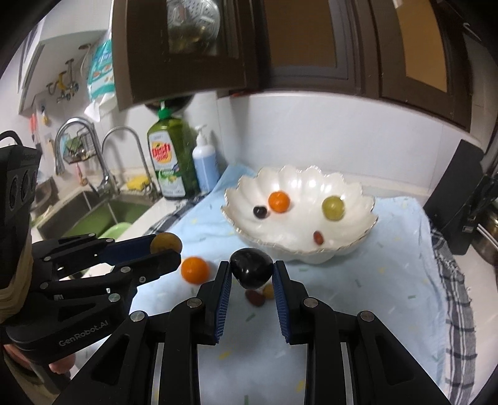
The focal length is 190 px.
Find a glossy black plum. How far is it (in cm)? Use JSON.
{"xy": [251, 268], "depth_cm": 11.0}
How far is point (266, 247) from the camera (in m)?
0.250
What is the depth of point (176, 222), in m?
0.408
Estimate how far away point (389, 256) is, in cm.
27.5
